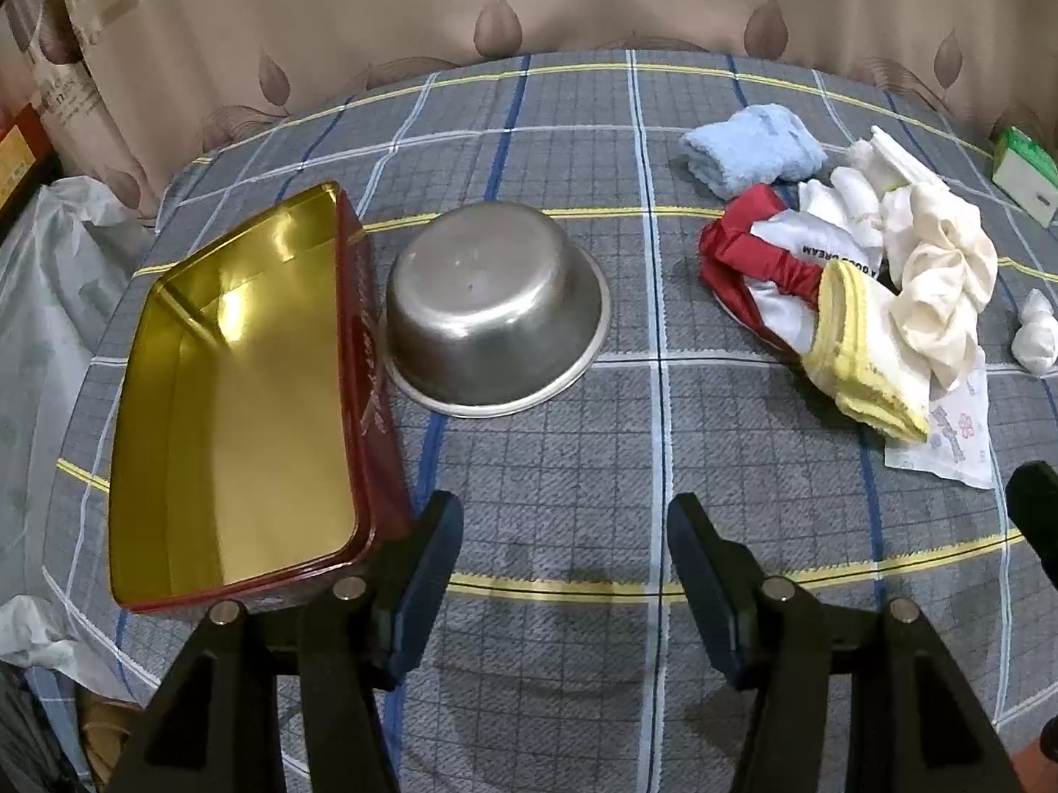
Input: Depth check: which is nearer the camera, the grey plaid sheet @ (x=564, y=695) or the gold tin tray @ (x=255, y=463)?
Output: grey plaid sheet
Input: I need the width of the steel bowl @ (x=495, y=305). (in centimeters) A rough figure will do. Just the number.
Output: 11
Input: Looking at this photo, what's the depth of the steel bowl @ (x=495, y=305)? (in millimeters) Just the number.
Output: 190
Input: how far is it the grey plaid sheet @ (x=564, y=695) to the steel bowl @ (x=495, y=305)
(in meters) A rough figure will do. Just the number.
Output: 0.16
